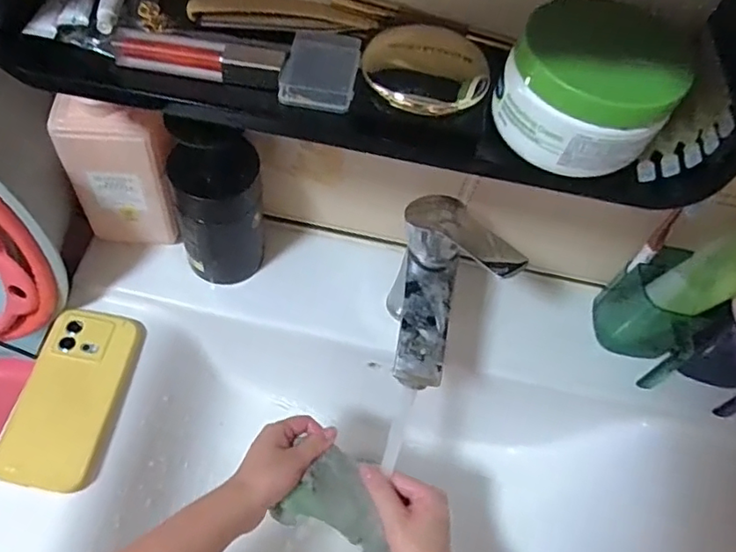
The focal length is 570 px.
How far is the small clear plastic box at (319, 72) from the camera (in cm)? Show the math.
Edges: (325, 31), (312, 109)
Real span ≈ 5.0 cm
Span in pixels = √((325 − 312)² + (109 − 31)²) = 79 px
Distance from the camera = focal length × real span ÷ span in pixels = 570 × 5.0 ÷ 79 = 36.1 cm
